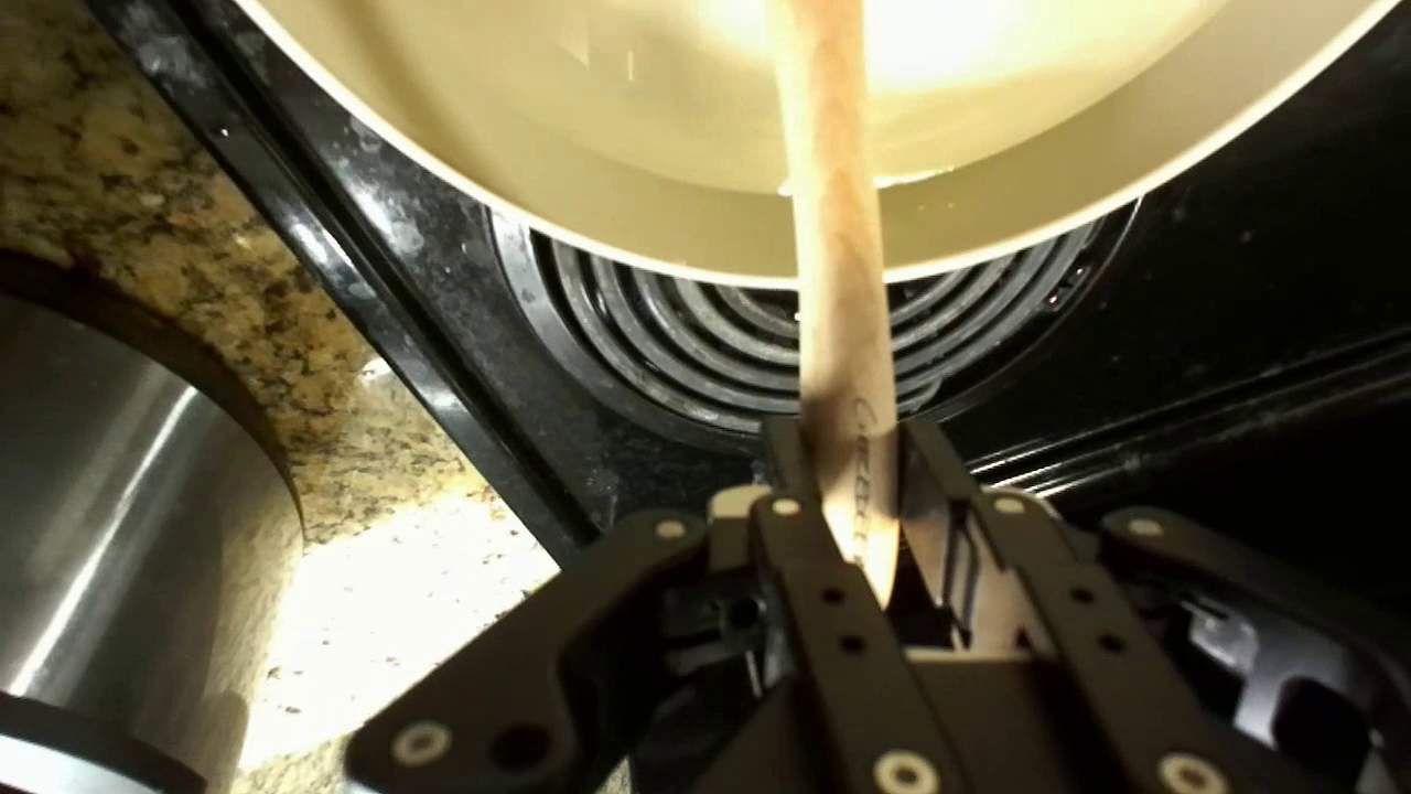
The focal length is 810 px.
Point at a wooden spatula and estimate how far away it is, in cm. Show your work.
Position in the image: (816, 62)
Edge pixels: (799, 304), (885, 297)
Size in the image = √((885 − 799)² + (304 − 297)²) = 86 px
Physical size ≈ 1.7 cm
Distance = focal length × physical size ÷ size in the image = 810 × 1.7 ÷ 86 = 16.0 cm
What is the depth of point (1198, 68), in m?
0.209
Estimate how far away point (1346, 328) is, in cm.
34.3
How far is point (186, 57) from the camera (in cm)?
20.8
